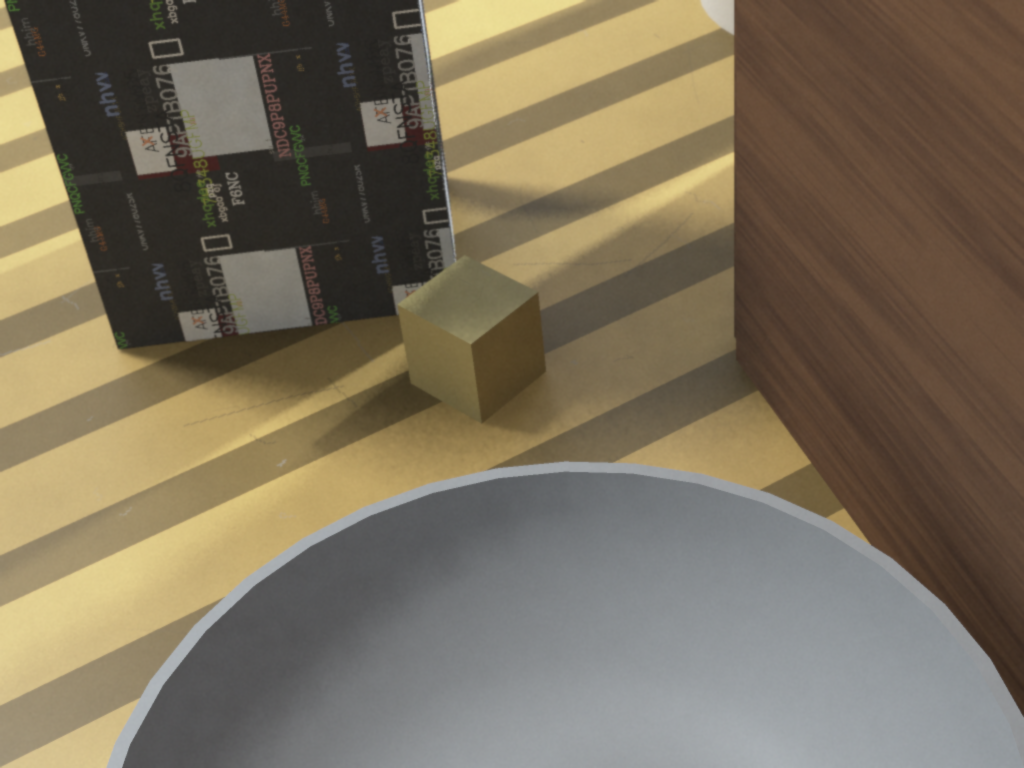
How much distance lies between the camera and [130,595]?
1.295 feet

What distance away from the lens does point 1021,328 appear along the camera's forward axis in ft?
0.953

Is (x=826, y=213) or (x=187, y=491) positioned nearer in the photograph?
(x=826, y=213)

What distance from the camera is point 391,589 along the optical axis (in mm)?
356

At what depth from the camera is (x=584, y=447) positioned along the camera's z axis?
16.46 inches

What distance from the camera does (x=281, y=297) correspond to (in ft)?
1.491

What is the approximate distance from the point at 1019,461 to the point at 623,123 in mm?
245

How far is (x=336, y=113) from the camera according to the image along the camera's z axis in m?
0.418

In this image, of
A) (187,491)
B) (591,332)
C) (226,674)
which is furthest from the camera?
(591,332)

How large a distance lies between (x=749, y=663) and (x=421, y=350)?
0.128 m

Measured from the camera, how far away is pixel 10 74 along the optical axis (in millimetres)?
579

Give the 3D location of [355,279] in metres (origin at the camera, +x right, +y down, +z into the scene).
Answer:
(-0.042, -0.028, 0.453)

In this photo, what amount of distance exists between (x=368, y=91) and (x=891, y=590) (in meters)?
0.180

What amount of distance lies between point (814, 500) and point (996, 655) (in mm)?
70

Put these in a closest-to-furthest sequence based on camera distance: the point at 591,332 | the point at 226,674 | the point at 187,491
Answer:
the point at 226,674 < the point at 187,491 < the point at 591,332

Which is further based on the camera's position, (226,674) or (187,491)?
(187,491)

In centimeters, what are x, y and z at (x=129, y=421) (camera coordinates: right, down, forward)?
(-10.1, 1.0, 44.0)

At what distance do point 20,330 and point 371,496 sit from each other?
5.05 inches

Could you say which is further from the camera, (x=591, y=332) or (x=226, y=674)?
(x=591, y=332)

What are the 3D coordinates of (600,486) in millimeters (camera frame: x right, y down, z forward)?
(19, 22, 356)

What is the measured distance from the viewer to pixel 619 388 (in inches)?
17.05

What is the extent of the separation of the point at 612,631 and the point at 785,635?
0.037m

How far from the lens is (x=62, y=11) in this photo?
393 mm
